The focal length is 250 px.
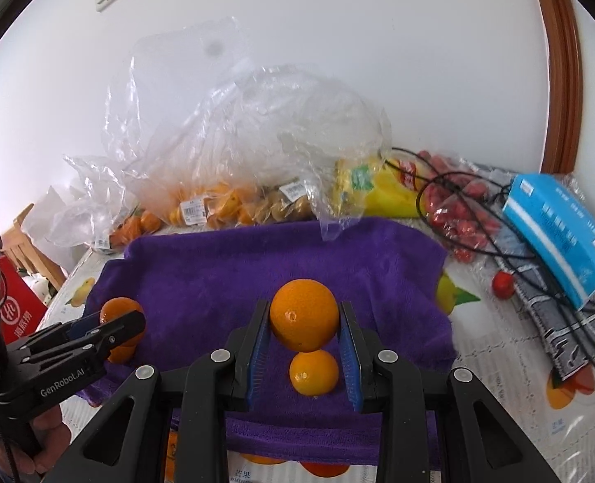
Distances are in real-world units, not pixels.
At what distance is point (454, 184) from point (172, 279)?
359 millimetres

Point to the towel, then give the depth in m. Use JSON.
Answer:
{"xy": [217, 268], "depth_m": 0.285}

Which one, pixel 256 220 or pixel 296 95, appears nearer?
pixel 296 95

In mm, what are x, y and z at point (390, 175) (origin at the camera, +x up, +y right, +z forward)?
(84, 119, 301)

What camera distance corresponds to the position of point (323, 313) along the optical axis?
0.330 ft

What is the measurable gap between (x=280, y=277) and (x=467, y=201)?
224 mm

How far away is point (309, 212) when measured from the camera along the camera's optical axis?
0.306 m

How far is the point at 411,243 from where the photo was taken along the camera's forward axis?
0.219 m

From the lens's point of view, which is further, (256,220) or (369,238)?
(256,220)

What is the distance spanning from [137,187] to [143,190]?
0.016 meters

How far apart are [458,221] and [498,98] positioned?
0.911ft

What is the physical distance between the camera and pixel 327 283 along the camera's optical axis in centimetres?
23.9

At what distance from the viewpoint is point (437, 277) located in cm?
20.9

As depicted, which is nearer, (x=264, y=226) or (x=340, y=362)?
(x=340, y=362)

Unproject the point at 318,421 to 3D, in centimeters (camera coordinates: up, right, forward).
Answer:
(-12.3, 1.3, 14.2)

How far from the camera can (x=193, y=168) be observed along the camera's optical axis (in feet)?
0.958

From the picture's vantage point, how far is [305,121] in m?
0.226

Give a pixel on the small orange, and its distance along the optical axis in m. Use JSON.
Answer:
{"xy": [313, 372], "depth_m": 0.147}

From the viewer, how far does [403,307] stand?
0.167 m

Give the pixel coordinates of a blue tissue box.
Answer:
[558, 227]
